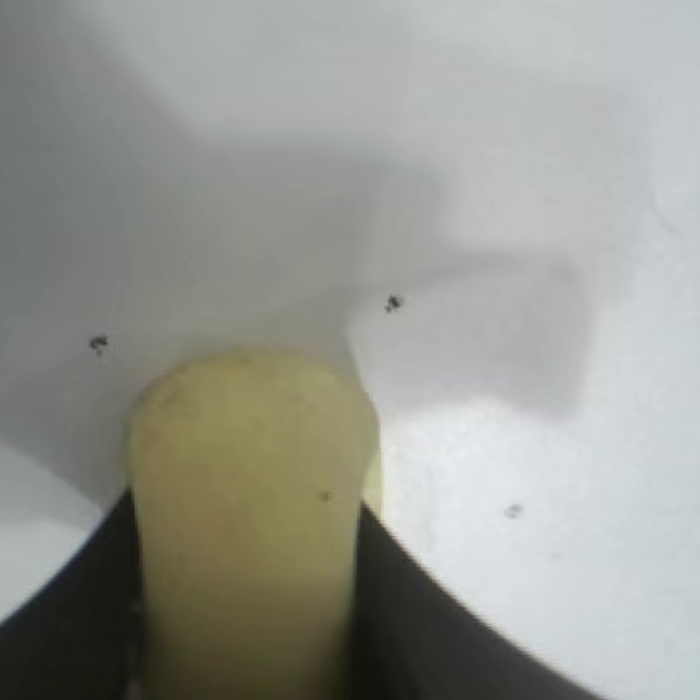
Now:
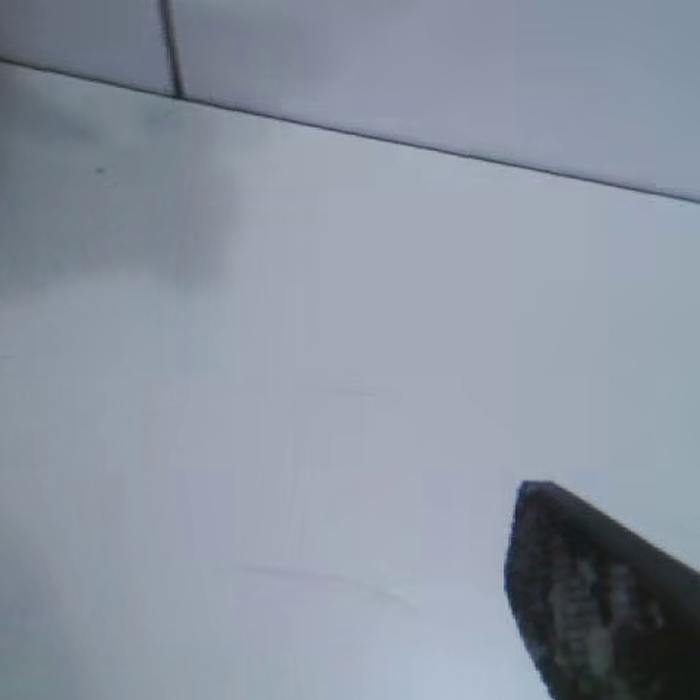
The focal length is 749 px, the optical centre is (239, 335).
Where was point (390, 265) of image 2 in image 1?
out of view
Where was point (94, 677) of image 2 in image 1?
out of view
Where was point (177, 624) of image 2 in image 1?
out of view
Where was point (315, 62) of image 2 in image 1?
out of view
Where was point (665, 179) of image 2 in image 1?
out of view
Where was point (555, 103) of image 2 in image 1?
out of view
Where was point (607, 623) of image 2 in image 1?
on the gripper
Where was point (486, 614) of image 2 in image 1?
out of view
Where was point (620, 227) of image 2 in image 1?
out of view
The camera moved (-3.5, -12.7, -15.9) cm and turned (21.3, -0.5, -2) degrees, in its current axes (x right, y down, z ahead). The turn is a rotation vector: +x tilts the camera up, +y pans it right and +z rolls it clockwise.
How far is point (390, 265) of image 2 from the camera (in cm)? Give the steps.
Same point in image 1: out of view, so can't triangulate
Depth ≈ 29.9 cm
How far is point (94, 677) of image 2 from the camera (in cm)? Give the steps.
Same point in image 1: out of view, so can't triangulate
Depth ≈ 28.1 cm
